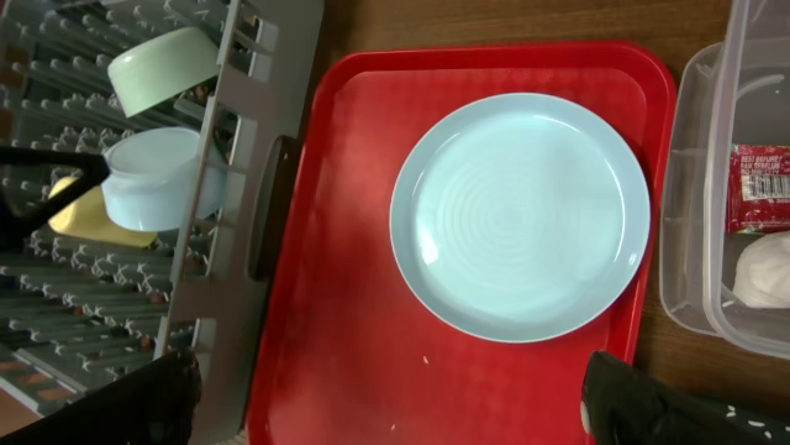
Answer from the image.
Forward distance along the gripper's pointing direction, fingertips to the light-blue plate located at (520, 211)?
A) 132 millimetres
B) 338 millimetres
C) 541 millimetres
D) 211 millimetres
D
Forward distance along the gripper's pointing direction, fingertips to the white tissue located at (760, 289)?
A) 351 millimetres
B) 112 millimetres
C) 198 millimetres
B
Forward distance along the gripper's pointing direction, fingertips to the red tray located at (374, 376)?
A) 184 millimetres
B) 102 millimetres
A
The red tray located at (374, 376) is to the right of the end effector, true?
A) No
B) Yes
A
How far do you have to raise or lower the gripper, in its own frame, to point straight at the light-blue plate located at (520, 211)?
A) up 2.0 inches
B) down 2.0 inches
B
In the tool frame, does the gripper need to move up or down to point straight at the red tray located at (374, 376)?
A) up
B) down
B
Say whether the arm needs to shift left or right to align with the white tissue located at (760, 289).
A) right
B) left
A
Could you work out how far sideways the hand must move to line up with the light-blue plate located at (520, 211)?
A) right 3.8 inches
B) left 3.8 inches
A
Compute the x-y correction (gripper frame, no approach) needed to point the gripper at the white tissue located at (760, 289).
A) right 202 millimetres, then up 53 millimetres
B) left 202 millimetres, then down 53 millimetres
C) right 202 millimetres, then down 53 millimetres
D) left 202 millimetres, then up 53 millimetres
C
